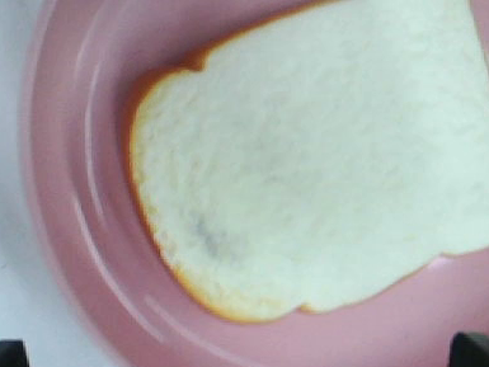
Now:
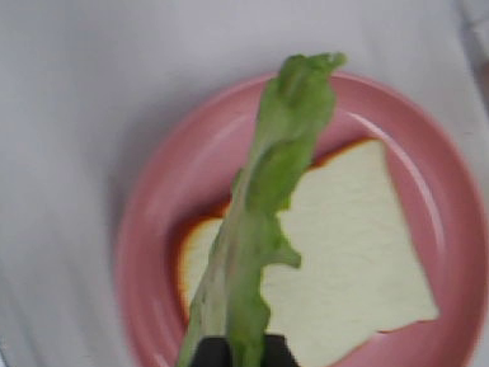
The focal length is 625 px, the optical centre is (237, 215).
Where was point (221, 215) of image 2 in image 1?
[199, 66]
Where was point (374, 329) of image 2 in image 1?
[434, 251]
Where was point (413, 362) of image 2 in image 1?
[486, 300]
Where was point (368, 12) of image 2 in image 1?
out of view
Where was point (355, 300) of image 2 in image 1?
[406, 208]
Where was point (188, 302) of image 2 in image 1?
[146, 200]
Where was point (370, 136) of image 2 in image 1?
out of view
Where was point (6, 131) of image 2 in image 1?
out of view
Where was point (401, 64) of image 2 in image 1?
out of view
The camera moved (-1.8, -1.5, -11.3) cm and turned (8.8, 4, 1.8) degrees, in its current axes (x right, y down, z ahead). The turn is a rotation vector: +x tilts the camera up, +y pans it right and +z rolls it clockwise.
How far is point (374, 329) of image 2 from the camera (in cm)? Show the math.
Match in image 1: (434, 251)
Lens distortion: small
Without the rotation = (434, 251) rotated by (-8.8, -4, -1.8) degrees = (393, 342)
Disparity in x = 393 - 374 = 19 px
Pixels from centre = 393 - 237 = 156 px
Depth = (focal length * move right - pixels from centre * move ahead) / disparity = (625 * (-1.8) - 156 * (-11.3)) / 19 = (-1125 - (-1762.8)) / 19 = 637.8 / 19 = 33.6 cm
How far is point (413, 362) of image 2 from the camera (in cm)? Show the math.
Match in image 1: (486, 300)
Lens distortion: small
Without the rotation = (486, 300) rotated by (-8.8, -4, -1.8) degrees = (448, 390)
Disparity in x = 448 - 413 = 35 px
Pixels from centre = 448 - 237 = 211 px
Depth = (focal length * move right - pixels from centre * move ahead) / disparity = (625 * (-1.8) - 211 * (-11.3)) / 35 = (-1125 - (-2384.3)) / 35 = 1259.3 / 35 = 36.0 cm
